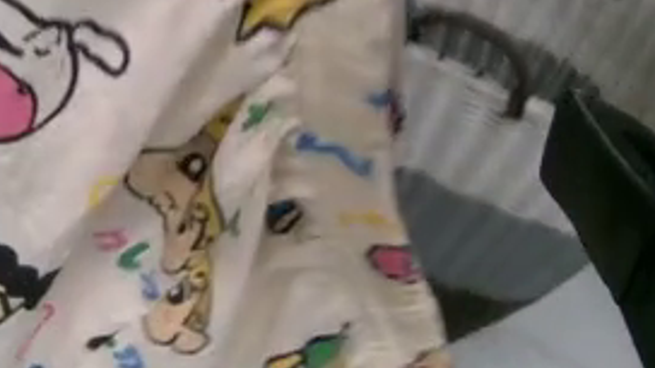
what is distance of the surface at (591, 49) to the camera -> Approx. 99.4 centimeters.
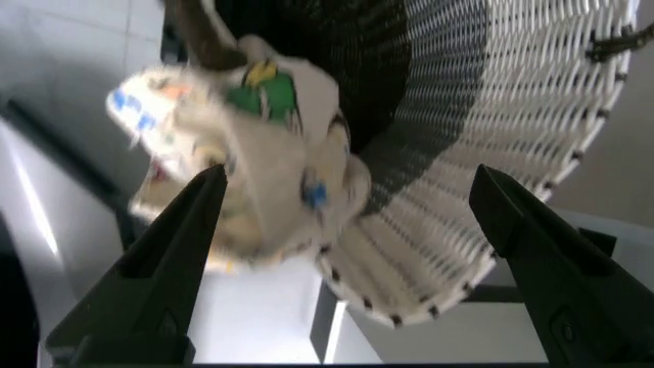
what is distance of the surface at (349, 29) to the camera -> Approx. 56.3 centimeters.
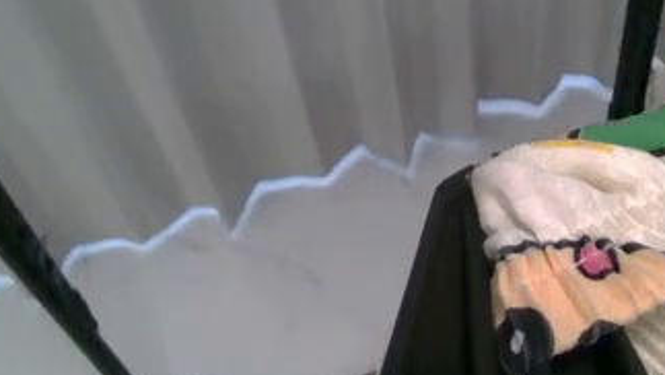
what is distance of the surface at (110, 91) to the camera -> Approx. 131.2 centimeters.
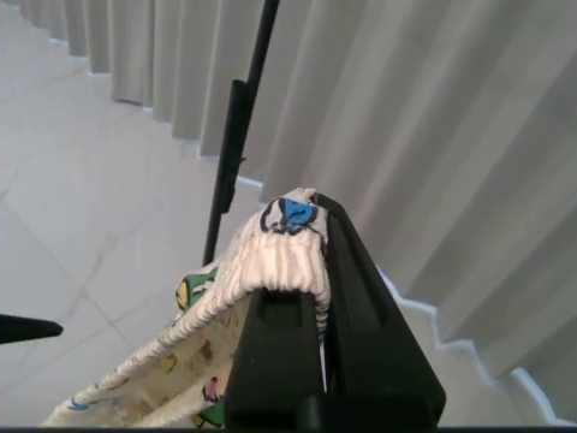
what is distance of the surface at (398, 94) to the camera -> Approx. 113.2 centimeters.
